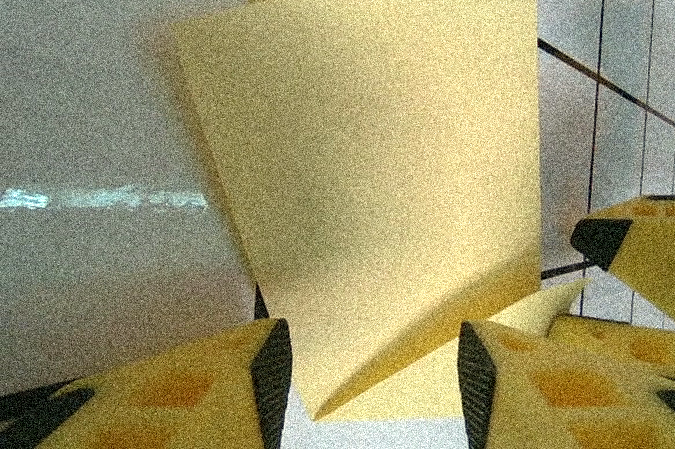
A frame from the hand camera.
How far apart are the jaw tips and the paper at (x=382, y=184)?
3.7 centimeters
